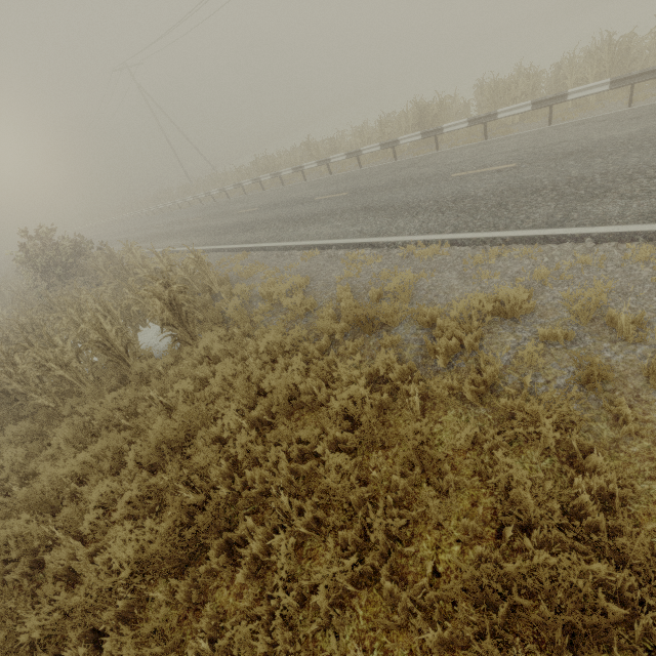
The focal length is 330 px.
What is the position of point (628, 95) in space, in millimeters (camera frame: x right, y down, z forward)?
(9666, -7460, 10539)

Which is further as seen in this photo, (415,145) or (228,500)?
(415,145)

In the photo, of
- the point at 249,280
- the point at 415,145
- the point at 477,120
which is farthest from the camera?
the point at 415,145

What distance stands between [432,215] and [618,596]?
7.68 m

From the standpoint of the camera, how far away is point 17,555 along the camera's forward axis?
15.9ft

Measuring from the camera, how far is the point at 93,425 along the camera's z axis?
23.0 ft

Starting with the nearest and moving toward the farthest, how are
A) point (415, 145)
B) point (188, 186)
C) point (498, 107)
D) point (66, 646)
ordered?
point (66, 646), point (498, 107), point (415, 145), point (188, 186)

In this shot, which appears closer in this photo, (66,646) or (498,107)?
(66,646)

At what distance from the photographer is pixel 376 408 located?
4574 mm

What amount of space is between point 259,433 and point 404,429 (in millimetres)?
2401

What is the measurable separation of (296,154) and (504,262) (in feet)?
62.3

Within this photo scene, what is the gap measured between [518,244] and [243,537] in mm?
6670

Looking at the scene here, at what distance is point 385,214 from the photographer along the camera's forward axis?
9.58 metres

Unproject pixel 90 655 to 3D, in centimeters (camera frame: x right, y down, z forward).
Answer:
(-248, 342, 342)

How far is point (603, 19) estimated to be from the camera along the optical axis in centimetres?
3192

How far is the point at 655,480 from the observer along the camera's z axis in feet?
9.85

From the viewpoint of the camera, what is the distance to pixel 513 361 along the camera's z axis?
4.37 m

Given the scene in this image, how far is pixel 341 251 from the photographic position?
9.18 meters

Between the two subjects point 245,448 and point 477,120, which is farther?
point 477,120

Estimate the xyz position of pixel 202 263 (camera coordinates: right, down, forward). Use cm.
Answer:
(-373, -190, 975)

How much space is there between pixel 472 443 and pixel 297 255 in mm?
7726

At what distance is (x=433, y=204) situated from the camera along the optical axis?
8867 millimetres
